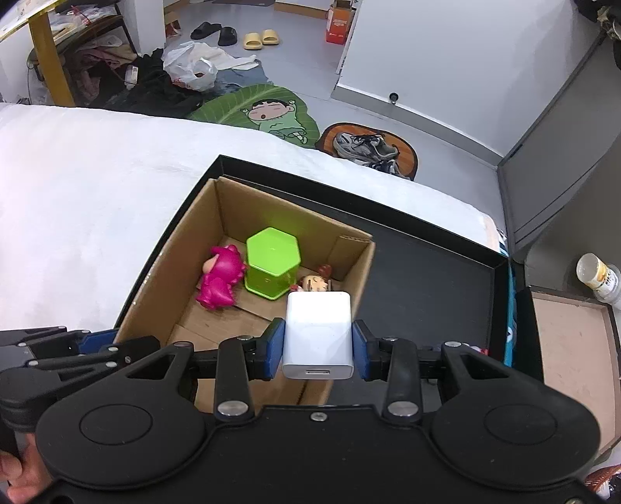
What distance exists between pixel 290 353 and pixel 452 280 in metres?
0.290

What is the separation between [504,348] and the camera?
0.289 meters

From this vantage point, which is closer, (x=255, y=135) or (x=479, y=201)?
(x=255, y=135)

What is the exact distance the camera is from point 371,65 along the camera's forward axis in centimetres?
106.8

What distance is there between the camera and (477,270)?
362mm

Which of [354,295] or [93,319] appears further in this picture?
[93,319]

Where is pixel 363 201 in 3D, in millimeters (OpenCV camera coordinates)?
(55, -69, 348)

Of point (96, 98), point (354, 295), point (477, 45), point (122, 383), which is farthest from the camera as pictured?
point (96, 98)

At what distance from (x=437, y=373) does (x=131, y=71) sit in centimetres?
171.3

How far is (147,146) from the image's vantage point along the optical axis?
1.221 feet

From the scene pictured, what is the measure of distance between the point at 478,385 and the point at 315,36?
2.139 m

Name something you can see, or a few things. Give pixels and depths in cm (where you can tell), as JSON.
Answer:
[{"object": "cardboard box", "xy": [351, 278]}, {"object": "white USB charger", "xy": [318, 333], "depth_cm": 13.5}, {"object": "black tray", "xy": [426, 287], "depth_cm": 34.1}, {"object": "cartoon rug", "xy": [267, 110], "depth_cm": 111.6}, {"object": "white bed", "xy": [96, 174], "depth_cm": 33.9}]

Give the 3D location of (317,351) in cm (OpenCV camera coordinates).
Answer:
(0.0, 4.4, 13.0)

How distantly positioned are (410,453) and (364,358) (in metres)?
0.058

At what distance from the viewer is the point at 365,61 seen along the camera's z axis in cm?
105.7

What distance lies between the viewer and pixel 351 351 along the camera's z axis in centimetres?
13.1

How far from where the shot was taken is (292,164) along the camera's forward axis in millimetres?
393

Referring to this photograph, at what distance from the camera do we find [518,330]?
369 mm
